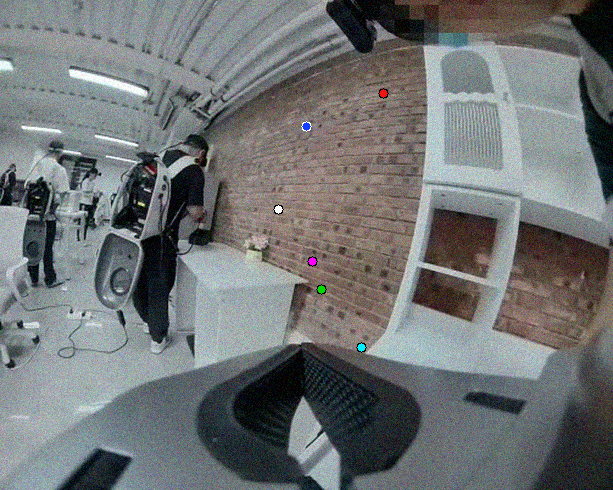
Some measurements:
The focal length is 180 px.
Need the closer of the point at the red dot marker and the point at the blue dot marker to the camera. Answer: the point at the red dot marker
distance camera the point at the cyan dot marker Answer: approximately 89.7 centimetres
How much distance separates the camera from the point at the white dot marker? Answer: approximately 137.5 centimetres
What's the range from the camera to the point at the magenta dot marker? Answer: approximately 114.3 centimetres
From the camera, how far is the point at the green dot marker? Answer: approximately 108.6 centimetres
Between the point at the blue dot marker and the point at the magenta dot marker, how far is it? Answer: approximately 100.4 centimetres
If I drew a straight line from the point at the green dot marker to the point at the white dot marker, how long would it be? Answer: approximately 68.5 centimetres
